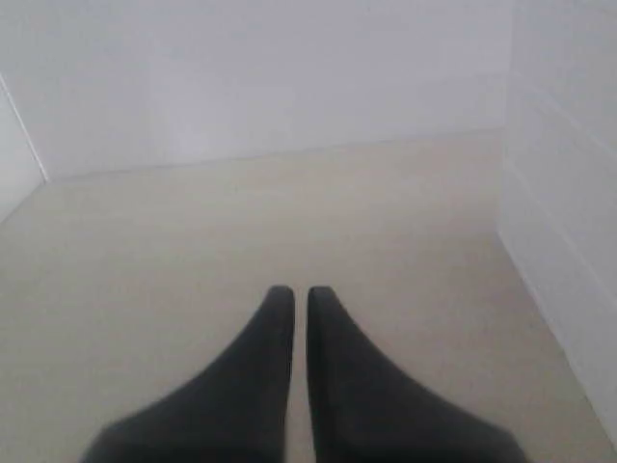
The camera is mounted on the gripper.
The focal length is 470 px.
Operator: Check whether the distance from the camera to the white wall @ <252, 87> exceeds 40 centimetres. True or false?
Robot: True.
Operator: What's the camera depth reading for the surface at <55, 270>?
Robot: 41.1 centimetres.
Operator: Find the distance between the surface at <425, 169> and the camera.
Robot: 46.9 centimetres.
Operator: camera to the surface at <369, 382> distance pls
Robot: 7.2 centimetres.
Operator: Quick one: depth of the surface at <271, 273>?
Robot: 35.9 centimetres.
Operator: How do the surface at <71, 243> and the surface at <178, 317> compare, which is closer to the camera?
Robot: The surface at <178, 317>.
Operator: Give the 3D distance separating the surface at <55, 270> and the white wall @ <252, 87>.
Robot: 26.3 centimetres.
